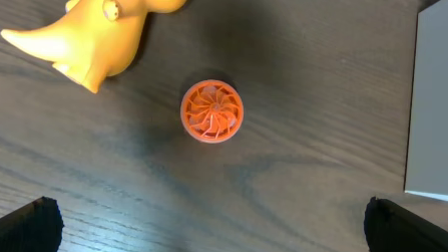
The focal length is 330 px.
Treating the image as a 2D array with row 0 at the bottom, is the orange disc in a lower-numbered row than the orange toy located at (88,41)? yes
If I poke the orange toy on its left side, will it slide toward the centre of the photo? yes
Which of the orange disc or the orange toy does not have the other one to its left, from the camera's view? the orange toy
